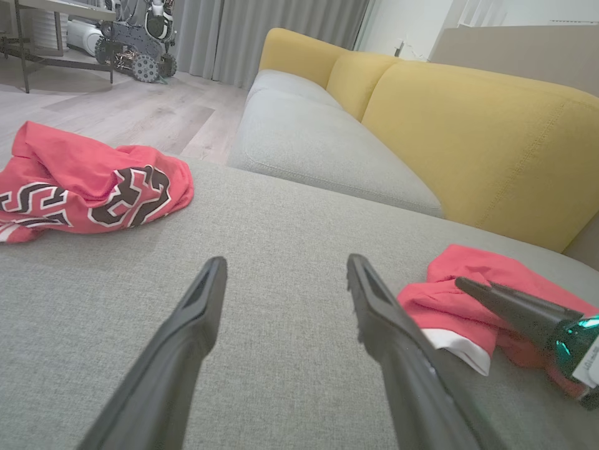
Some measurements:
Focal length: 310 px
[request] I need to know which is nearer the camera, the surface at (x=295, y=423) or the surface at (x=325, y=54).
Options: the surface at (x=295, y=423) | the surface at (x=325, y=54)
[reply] the surface at (x=295, y=423)
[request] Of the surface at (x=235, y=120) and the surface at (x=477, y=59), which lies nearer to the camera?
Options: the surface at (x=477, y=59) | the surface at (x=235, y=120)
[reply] the surface at (x=477, y=59)
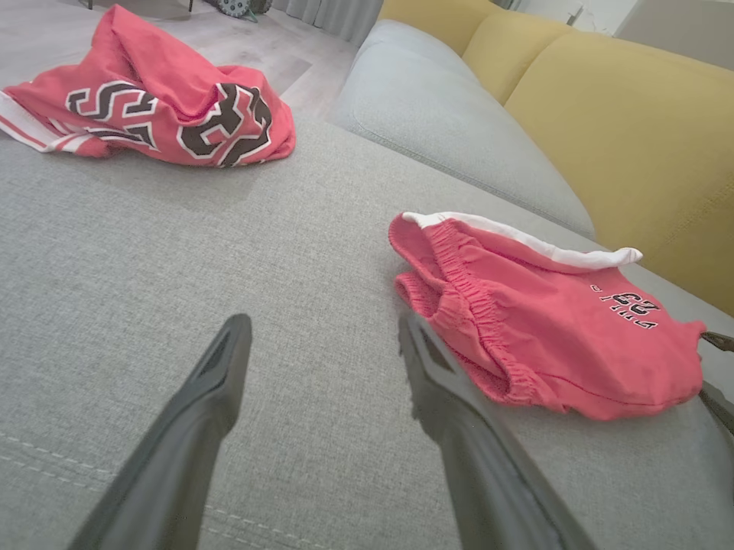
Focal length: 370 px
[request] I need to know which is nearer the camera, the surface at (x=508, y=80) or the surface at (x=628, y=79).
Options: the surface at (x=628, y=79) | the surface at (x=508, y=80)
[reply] the surface at (x=628, y=79)
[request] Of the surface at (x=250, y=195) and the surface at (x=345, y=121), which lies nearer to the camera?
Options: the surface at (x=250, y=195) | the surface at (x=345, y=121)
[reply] the surface at (x=250, y=195)
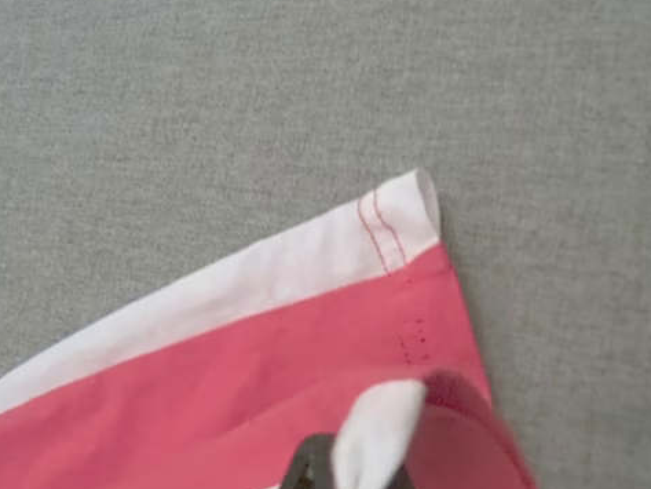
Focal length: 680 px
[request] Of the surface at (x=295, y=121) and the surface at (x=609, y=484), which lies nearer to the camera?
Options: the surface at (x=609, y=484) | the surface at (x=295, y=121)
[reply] the surface at (x=609, y=484)
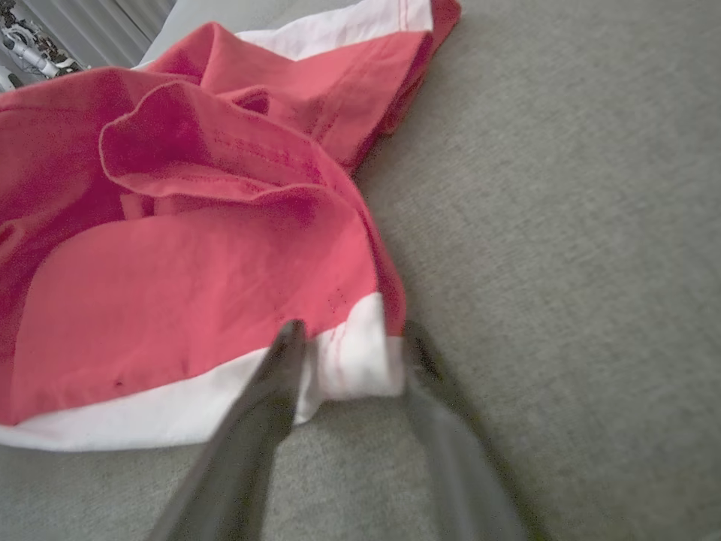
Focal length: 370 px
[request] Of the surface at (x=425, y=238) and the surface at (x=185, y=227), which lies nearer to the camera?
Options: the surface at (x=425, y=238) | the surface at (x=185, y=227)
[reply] the surface at (x=425, y=238)
